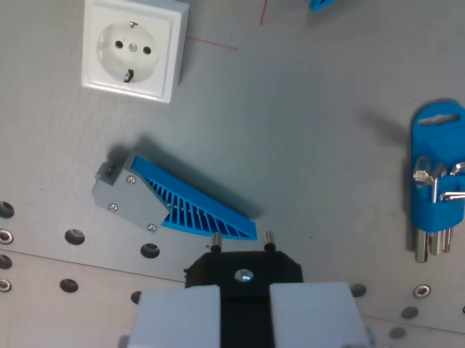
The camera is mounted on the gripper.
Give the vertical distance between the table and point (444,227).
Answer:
0.022 m
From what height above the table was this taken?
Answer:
0.343 m
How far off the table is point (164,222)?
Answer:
0.035 m
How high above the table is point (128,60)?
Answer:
0.033 m
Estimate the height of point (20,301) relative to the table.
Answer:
0.000 m
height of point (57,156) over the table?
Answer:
0.000 m
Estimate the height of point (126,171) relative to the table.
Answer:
0.039 m
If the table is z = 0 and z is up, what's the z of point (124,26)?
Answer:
0.042 m
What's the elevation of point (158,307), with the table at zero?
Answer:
0.266 m
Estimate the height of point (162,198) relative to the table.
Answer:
0.030 m
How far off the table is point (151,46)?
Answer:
0.035 m
